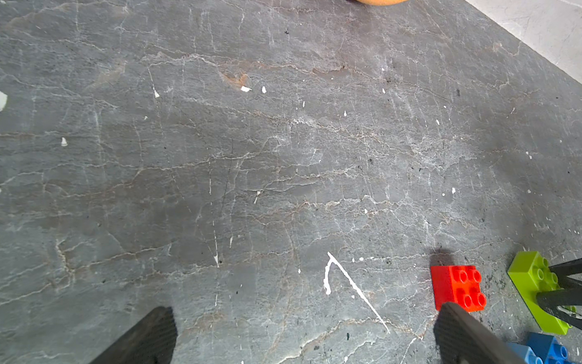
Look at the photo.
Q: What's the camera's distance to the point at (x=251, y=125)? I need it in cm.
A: 19.6cm
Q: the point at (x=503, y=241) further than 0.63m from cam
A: No
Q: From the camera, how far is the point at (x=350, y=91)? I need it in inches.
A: 9.6in
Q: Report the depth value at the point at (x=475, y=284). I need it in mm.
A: 217mm
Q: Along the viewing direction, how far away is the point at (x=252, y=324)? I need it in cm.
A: 16.5cm
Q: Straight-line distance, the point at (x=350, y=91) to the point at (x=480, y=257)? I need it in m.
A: 0.190m
